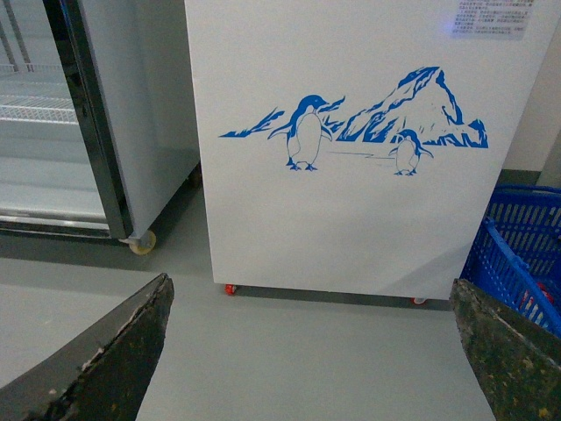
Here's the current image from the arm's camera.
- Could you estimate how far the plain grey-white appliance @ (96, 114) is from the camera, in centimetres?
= 63.1
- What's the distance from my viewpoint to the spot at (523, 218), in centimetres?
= 77.9
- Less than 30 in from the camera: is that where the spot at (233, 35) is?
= Yes
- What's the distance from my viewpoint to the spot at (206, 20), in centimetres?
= 50.0
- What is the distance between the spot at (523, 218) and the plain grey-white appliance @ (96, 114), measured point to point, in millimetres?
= 913
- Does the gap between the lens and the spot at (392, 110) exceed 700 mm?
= No
